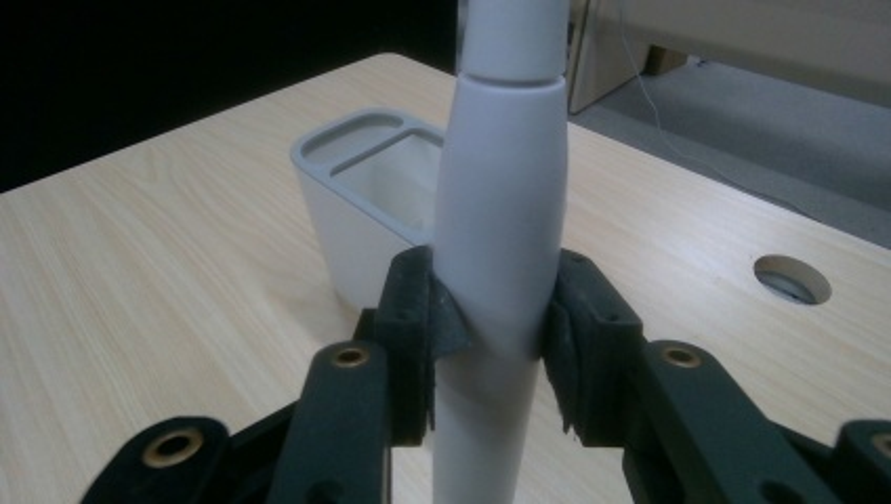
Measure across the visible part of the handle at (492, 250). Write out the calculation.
Actual size ~ 2.4 cm
Opposite edges: (431, 245), (557, 257)
Size in pixels = sqrt((557 - 431)**2 + (257 - 245)**2) = 127 px
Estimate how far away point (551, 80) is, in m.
0.07
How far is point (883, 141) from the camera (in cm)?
160.1
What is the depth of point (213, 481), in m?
0.05
